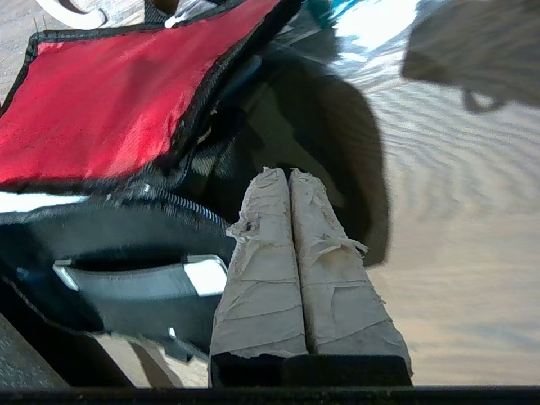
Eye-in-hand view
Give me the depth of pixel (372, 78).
About 28.0cm
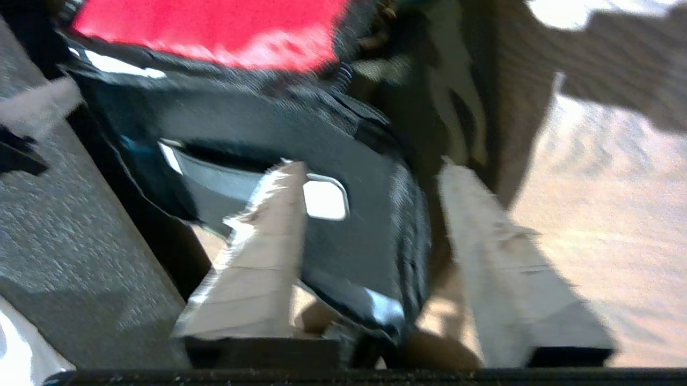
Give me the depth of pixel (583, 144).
About 25.2cm
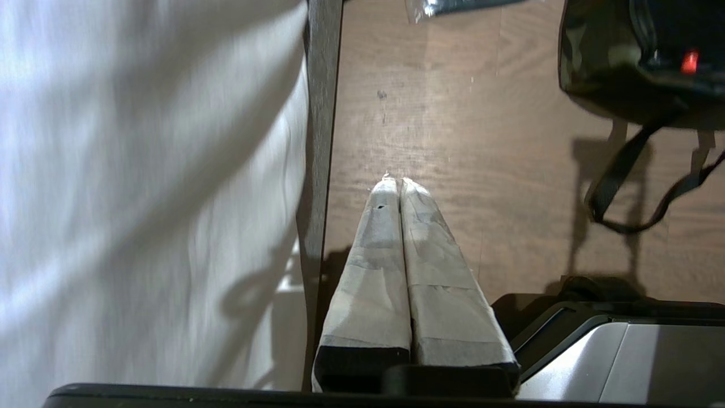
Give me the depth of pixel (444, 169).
About 61.1cm
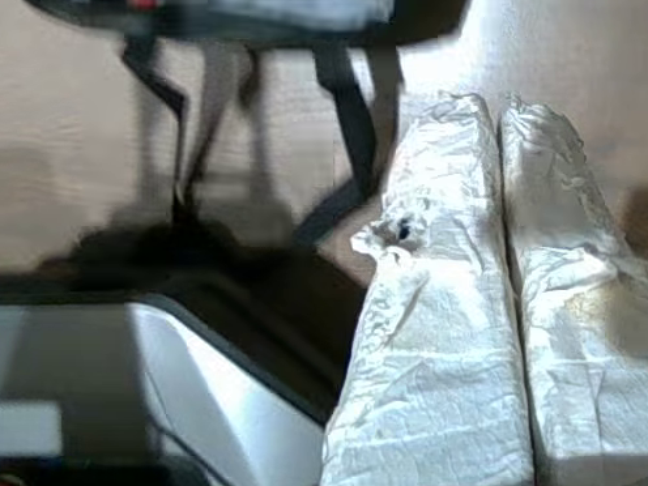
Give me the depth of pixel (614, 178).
About 65.3cm
